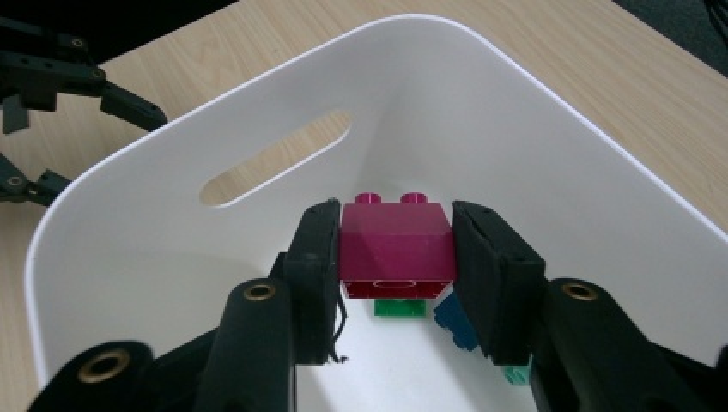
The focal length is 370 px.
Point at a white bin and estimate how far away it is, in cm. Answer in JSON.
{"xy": [464, 133], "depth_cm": 18.6}
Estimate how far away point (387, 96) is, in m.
0.190
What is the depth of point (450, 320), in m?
0.224
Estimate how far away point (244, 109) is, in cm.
14.9
